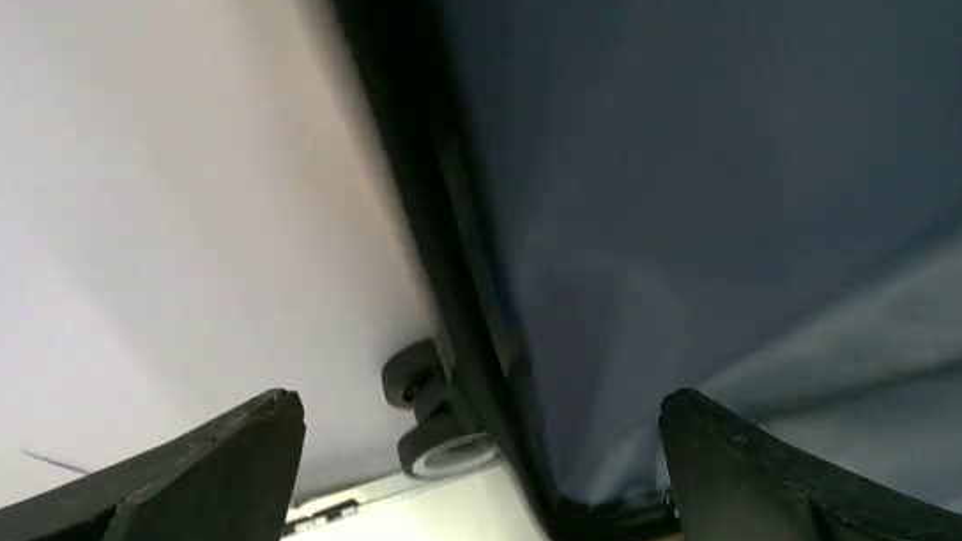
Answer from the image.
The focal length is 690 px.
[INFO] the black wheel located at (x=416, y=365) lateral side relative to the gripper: left
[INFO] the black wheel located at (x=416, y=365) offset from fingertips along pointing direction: 11 centimeters
